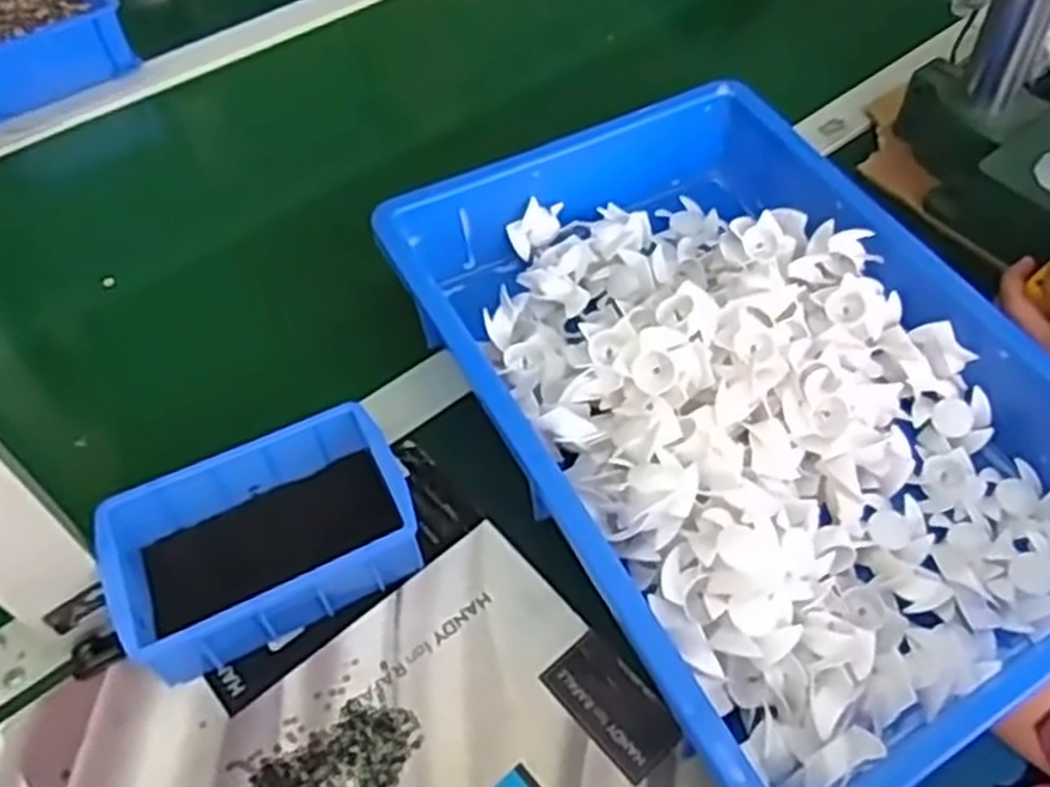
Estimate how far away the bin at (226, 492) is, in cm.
48.8
